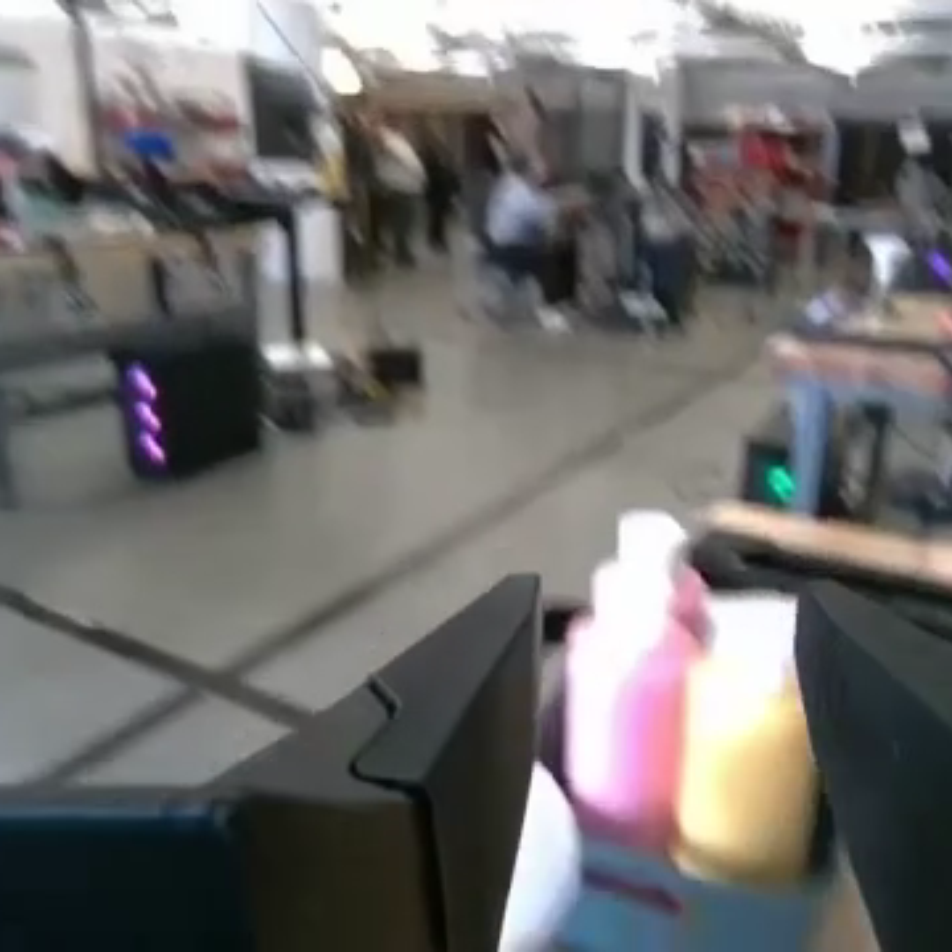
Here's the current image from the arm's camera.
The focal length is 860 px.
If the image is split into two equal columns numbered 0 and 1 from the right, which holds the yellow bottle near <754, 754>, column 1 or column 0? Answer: column 0
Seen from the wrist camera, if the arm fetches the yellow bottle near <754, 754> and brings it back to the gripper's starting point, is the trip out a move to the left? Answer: no
